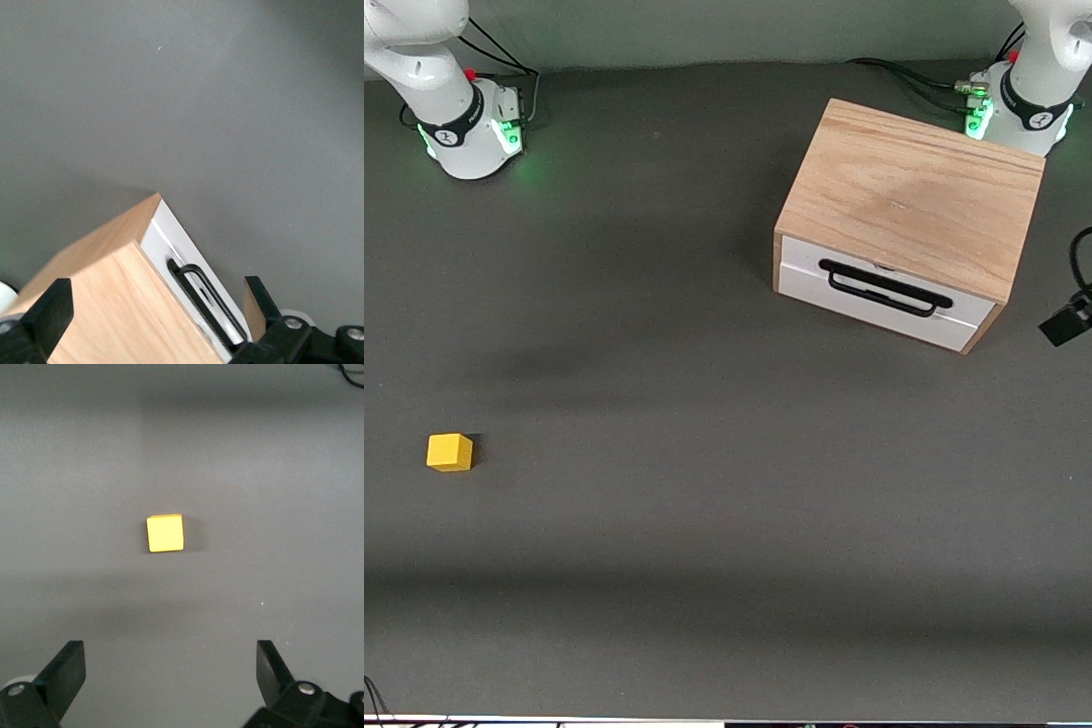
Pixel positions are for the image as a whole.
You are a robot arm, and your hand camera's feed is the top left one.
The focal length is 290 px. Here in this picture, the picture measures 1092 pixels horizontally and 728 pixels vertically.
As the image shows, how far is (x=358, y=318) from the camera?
598mm

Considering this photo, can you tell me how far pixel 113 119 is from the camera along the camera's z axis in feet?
1.737

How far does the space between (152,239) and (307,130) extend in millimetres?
323

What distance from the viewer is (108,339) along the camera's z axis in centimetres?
39.7

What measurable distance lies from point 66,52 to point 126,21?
11.7 centimetres

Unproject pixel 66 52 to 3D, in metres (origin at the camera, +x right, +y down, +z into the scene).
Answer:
(-0.199, -0.224, 0.505)

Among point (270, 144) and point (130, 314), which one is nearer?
point (130, 314)

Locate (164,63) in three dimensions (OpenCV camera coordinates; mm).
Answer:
(-29, -201, 498)

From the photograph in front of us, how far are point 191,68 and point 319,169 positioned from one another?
0.284 meters

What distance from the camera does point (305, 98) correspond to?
1.629 feet

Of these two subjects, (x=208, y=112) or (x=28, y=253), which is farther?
(x=28, y=253)

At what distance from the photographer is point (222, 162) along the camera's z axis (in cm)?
53.6

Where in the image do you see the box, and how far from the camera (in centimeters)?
(107, 311), 38.5 centimeters

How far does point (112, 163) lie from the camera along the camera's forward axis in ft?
1.808

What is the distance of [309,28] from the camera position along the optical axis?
46.9 centimetres

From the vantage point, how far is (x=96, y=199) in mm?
573

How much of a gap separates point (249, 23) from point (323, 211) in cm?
35.1
